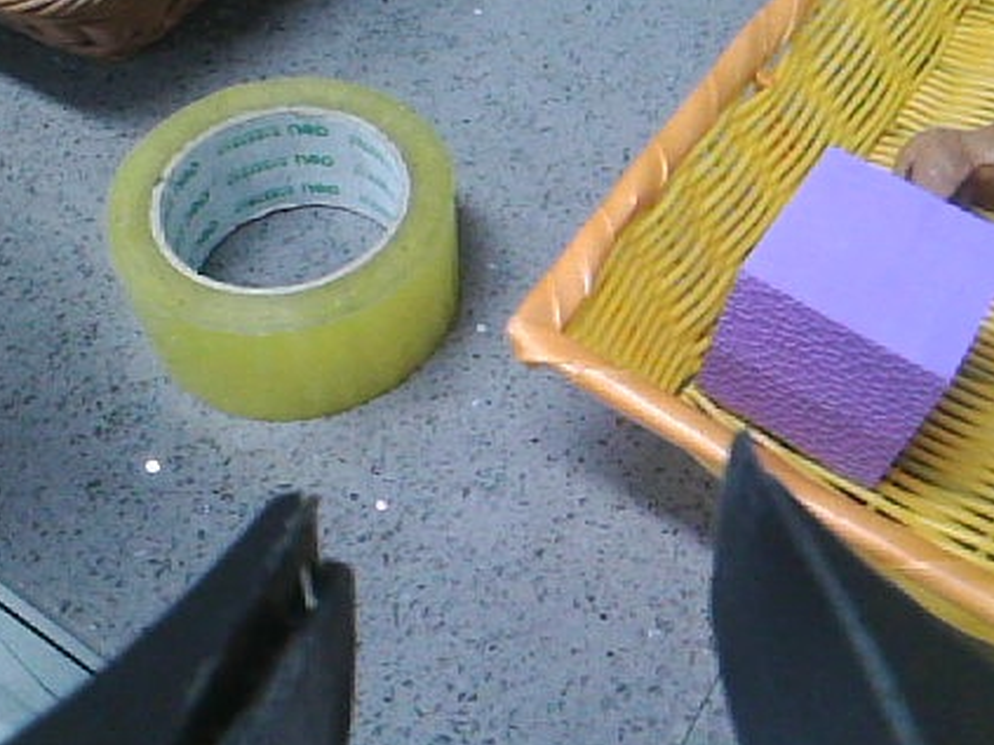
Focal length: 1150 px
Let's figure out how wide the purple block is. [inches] 2.3 inches
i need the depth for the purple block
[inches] 12.0 inches
